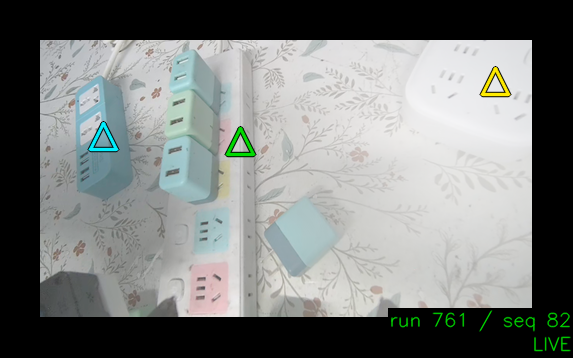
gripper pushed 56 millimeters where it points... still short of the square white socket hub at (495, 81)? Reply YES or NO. YES
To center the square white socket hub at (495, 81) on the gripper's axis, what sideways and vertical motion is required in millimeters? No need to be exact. 160 millimeters to the right; 55 millimeters up
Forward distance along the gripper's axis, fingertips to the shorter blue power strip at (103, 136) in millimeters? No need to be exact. 230 millimeters
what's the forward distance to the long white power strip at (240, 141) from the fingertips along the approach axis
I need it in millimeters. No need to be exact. 164 millimeters
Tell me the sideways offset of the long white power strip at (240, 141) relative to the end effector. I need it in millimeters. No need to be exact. 31 millimeters to the left
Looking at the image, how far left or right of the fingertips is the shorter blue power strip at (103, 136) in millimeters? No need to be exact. 202 millimeters to the left
